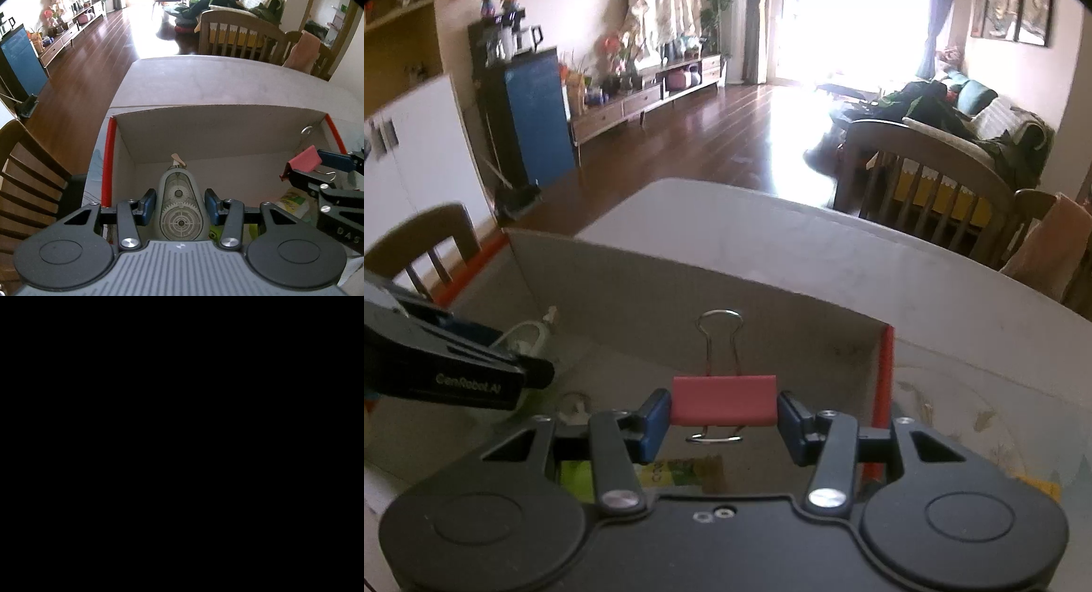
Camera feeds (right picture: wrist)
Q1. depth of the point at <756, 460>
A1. ~222 millimeters

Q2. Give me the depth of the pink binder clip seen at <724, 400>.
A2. ~134 millimeters

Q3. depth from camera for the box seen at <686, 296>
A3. ~214 millimeters

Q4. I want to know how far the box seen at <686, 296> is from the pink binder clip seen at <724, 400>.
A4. ~93 millimeters

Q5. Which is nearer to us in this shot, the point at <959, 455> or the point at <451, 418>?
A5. the point at <959, 455>

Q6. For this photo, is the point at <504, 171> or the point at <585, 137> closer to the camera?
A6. the point at <504, 171>

